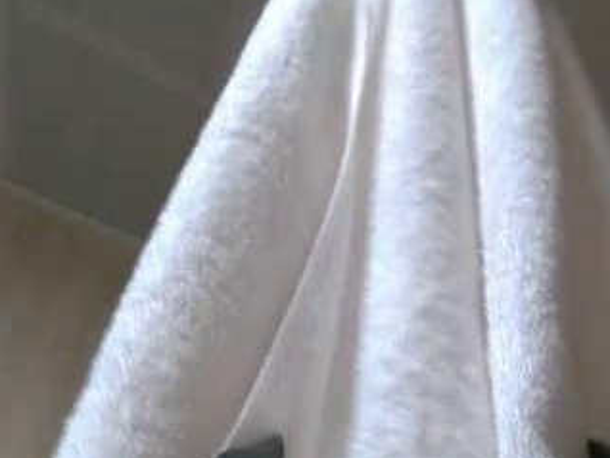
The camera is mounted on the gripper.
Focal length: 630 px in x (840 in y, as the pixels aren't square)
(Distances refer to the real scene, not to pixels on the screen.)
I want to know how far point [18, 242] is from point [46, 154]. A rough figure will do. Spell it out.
one hundred eighteen millimetres
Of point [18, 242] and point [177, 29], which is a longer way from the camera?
point [18, 242]
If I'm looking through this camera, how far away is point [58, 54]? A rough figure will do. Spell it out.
one thousand five millimetres
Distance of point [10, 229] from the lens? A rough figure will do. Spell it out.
one thousand one hundred twelve millimetres
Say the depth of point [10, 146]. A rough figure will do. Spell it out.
one thousand one hundred six millimetres
